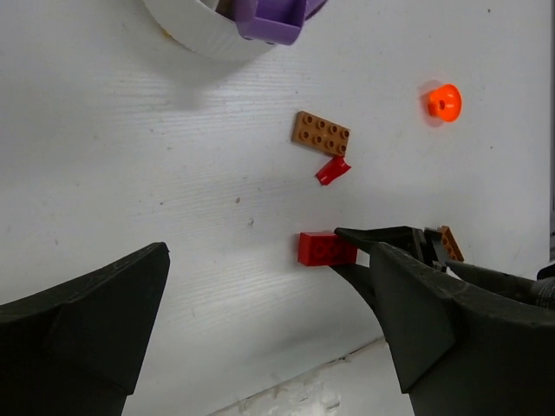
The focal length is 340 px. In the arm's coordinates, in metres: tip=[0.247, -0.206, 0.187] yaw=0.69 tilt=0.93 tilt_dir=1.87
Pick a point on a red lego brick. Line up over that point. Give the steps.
Red lego brick: pixel (321, 249)
Where the gripper would land: (185, 222)
Offset right in the picture ≈ 0.132 m
Offset up in the picture ≈ -0.033 m
Picture right, in the arm's axes = (cos(yaw), sin(yaw)) = (cos(0.69), sin(0.69)) = (0.771, 0.637)
Picture up, in the arm's axes = (-sin(yaw), cos(yaw)) = (-0.637, 0.771)
Move = offset right * picture right + offset up * picture up = 0.132 * (0.771, 0.637) + (-0.033) * (-0.637, 0.771) = (0.123, 0.059) m
Goal = tip + move = (0.247, -0.206) + (0.123, 0.059) = (0.370, -0.147) m
Length of the move = sqrt(0.123^2 + 0.059^2) = 0.136 m
Lined up before moving (within 0.02 m)? 0.136 >= 0.02, so no
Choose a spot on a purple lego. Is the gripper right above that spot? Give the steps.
Purple lego: pixel (269, 21)
Where the gripper would land: (185, 222)
Offset right in the picture ≈ 0.022 m
Offset up in the picture ≈ 0.123 m
Picture right, in the arm's axes = (cos(yaw), sin(yaw)) = (cos(0.69), sin(0.69)) = (0.771, 0.637)
Picture up, in the arm's axes = (-sin(yaw), cos(yaw)) = (-0.637, 0.771)
Move = offset right * picture right + offset up * picture up = 0.022 * (0.771, 0.637) + 0.123 * (-0.637, 0.771) = (-0.061, 0.109) m
Goal = tip + move = (0.247, -0.206) + (-0.061, 0.109) = (0.186, -0.097) m
Length of the move = sqrt((-0.061)^2 + 0.109^2) = 0.125 m
Lined up (within 0.02 m)? 0.125 >= 0.02, so no
